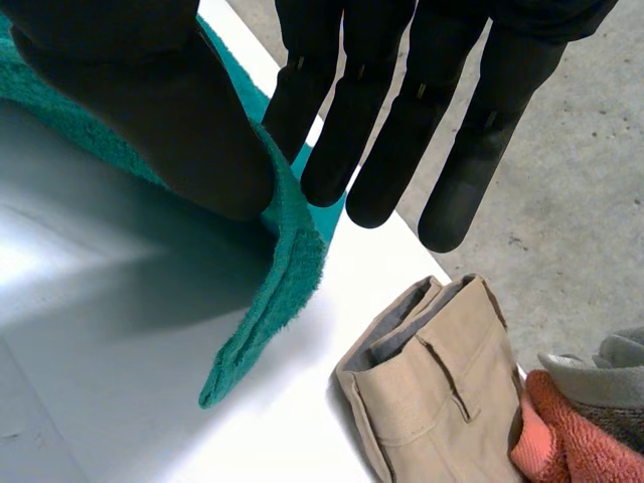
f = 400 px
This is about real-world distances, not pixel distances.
pixel (28, 240) distance from pixel (573, 321)	62.2 cm
pixel (279, 118) depth estimate	13.0 cm
depth reading for pixel (483, 313)	29.6 cm
depth at pixel (26, 166)	17.7 cm
nearest to cam (pixel (573, 321)|pixel (62, 430))	pixel (62, 430)
